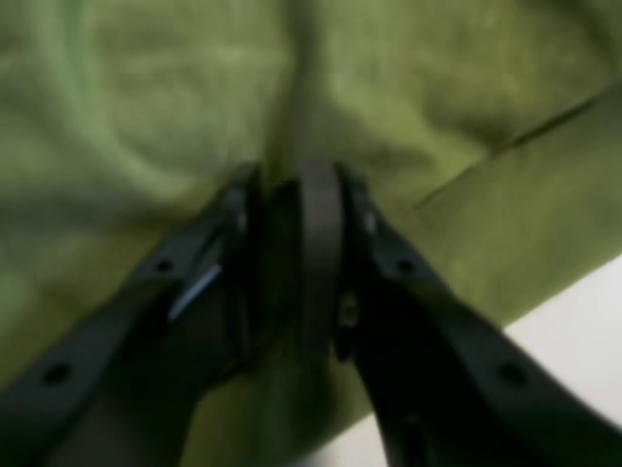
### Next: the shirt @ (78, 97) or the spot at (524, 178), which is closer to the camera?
the shirt @ (78, 97)

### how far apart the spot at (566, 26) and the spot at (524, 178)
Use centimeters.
5 centimeters

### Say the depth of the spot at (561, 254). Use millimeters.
143 millimeters

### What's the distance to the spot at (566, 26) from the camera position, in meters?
0.14 meters

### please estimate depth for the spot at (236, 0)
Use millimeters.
125 millimeters

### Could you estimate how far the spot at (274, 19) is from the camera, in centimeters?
13 centimeters

